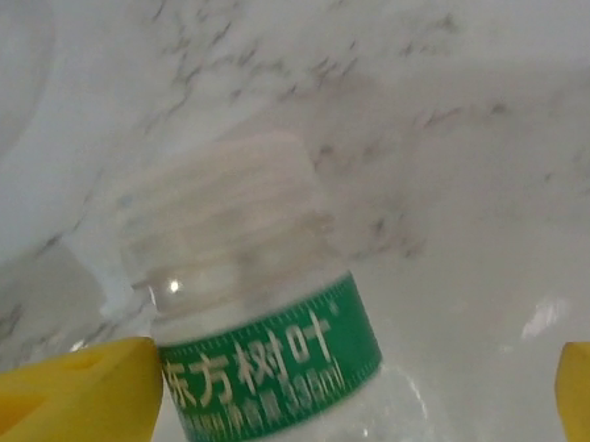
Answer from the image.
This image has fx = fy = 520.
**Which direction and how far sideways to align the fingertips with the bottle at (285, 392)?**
left 1.2 centimetres

